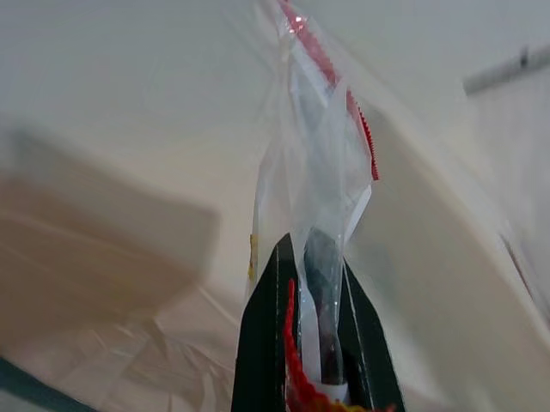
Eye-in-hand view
| the spot at pixel <369, 305> depth value (mm) | 76 |
| the spot at pixel <359, 366> camera distance (mm) | 66 |
| sensor-to-spot at pixel <362, 364> distance (mm) | 66 |
| the spot at pixel <388, 392> depth value (mm) | 64 |
| sensor-to-spot at pixel <375, 382> distance (mm) | 64 |
| the spot at pixel <357, 374> observed depth (mm) | 65 |
| the spot at pixel <290, 336> distance to camera (mm) | 68 |
